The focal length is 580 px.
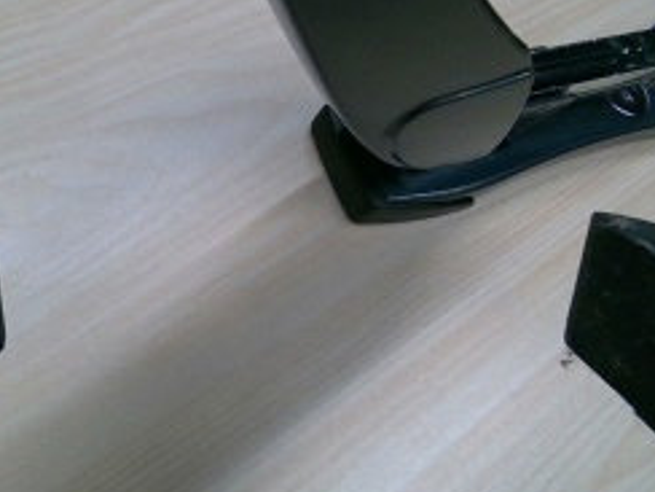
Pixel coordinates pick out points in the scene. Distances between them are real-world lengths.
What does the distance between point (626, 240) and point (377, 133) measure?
0.066 metres

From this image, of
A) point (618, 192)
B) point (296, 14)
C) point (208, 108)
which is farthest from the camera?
point (618, 192)

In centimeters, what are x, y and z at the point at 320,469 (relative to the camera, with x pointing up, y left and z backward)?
(-6.7, 0.3, -17.8)

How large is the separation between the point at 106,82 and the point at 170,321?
0.297 ft

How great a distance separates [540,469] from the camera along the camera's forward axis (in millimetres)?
203

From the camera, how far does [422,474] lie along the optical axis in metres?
0.189

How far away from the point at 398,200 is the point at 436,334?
48 mm

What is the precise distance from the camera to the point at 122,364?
169mm

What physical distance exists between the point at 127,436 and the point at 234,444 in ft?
0.103

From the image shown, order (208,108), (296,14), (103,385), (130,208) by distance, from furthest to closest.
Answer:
(208,108), (130,208), (103,385), (296,14)

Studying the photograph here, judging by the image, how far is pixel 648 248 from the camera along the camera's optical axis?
84 millimetres

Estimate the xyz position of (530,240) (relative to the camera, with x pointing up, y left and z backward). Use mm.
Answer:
(2, -76, -236)

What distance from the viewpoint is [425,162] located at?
171 millimetres

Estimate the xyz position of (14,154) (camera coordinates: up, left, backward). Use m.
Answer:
(0.030, 0.103, -0.179)

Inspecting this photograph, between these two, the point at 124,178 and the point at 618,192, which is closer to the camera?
the point at 124,178

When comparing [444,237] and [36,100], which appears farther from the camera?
[444,237]

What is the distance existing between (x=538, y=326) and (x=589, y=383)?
0.026m

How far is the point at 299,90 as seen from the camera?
0.226m

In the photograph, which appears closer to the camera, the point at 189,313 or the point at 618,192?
the point at 189,313

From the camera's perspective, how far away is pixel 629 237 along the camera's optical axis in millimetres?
88

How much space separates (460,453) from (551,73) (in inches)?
5.17

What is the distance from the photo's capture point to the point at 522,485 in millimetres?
199

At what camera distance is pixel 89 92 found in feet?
0.643
